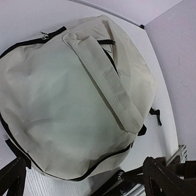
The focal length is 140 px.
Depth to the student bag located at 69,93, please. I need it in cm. Its depth is about 21.5 centimeters.
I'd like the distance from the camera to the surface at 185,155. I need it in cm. The depth is 62.9 centimeters.
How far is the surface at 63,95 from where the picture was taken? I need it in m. The depth is 0.210 meters.
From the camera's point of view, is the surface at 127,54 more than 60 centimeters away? no
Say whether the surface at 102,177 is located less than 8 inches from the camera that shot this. no
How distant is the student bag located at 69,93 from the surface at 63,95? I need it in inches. approx 0.4 inches
